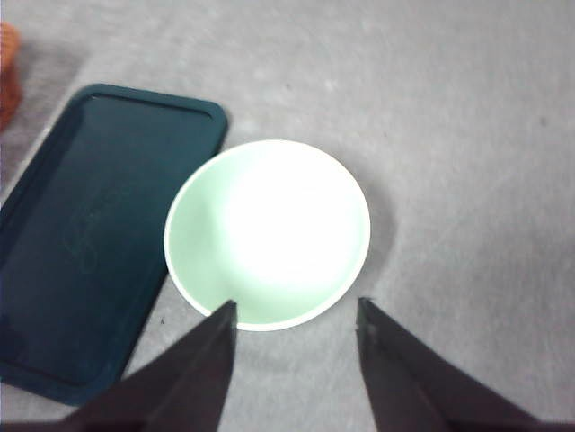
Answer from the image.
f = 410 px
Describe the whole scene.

A pale green bowl sits on a grey, speckled surface, overlapping the edge of a dark rectangular tray. Part of an orange-brown object shows at the top left. Two dark gripper fingers reach in from the bottom of the view.

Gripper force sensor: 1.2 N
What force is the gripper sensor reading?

1.2 N

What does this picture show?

It shows a robot gripper's view of a light green bowl and a dark tray on a grey surface.

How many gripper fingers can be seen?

Two gripper fingers can be seen.

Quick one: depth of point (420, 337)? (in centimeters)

around 28.0 centimetres

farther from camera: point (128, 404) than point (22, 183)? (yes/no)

no

